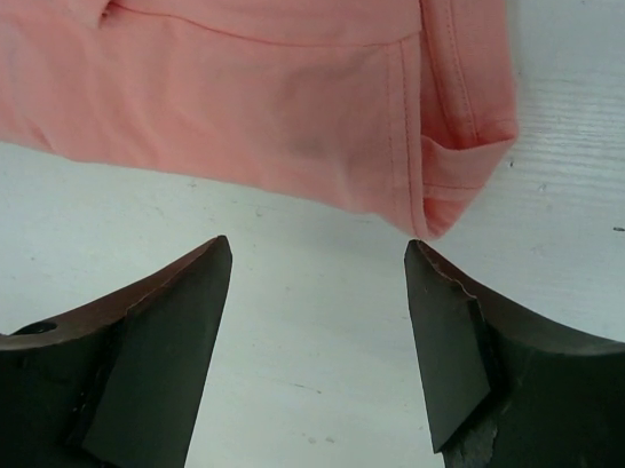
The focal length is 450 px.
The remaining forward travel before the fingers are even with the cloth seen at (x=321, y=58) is 0.079 m.
